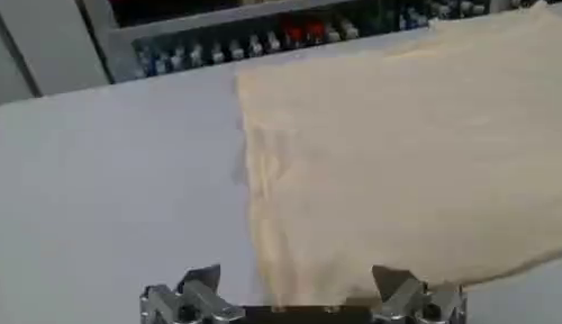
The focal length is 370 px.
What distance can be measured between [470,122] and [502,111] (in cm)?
4.1

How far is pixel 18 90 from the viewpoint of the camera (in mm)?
1909

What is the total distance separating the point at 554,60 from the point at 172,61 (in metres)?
1.17

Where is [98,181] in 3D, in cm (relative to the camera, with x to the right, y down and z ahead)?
(-19.0, 2.1, 38.1)

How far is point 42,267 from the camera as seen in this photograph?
28.7 centimetres

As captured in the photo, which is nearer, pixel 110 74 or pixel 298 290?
pixel 298 290

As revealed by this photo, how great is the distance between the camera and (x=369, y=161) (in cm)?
35.2

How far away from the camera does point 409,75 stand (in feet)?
1.63

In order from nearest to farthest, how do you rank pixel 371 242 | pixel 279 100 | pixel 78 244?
pixel 371 242
pixel 78 244
pixel 279 100

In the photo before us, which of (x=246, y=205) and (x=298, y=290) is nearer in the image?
(x=298, y=290)

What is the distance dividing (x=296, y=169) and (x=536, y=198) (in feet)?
0.65

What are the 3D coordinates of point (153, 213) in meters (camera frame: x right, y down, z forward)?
(-0.114, 0.046, 0.327)

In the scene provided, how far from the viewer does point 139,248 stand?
292 millimetres

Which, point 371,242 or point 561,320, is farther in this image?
point 371,242

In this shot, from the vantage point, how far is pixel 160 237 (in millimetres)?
299

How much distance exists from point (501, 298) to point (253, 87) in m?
0.40

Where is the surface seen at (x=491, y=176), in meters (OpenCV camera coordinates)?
(0.178, 0.012, 0.314)

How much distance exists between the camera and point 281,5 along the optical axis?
1291mm

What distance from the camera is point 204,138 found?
429 mm

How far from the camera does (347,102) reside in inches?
17.91

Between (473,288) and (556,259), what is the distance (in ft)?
0.21

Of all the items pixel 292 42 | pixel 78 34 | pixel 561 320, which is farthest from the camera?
pixel 78 34

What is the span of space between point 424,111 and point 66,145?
0.43 metres
